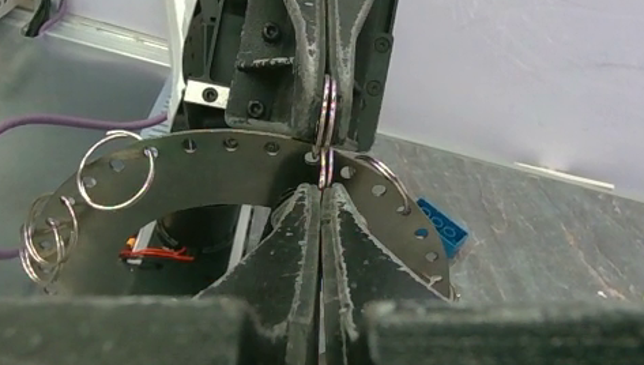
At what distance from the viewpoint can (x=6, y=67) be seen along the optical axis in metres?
0.623

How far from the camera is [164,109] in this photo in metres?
0.646

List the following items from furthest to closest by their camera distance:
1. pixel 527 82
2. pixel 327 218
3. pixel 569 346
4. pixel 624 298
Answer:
pixel 527 82, pixel 624 298, pixel 327 218, pixel 569 346

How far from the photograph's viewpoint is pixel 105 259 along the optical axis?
0.173m

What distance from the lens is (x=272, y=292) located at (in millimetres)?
83

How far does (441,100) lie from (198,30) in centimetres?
48.3

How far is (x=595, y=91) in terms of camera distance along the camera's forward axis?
30.52 inches

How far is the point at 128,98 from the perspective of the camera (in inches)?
25.43

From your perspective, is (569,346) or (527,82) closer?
(569,346)

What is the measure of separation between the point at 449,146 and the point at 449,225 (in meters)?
0.260

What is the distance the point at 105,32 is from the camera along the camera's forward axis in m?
0.722

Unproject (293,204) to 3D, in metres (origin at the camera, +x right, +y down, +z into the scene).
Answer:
(-0.006, 0.005, 0.127)

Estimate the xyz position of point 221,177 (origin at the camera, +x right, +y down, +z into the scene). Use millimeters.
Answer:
(-28, -2, 162)

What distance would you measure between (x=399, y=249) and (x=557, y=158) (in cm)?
74.4

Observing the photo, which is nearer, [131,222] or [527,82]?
[131,222]

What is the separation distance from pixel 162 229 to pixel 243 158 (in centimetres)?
36.2

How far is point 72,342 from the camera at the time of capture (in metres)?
0.034

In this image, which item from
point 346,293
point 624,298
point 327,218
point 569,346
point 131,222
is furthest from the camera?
point 624,298

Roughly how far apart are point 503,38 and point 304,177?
25.15 inches

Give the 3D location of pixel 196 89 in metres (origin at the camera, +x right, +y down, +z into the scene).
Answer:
(-0.050, -0.038, 0.234)

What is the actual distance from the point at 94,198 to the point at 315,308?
0.104m

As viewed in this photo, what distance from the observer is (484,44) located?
73.7 centimetres

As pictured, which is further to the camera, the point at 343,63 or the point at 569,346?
the point at 343,63
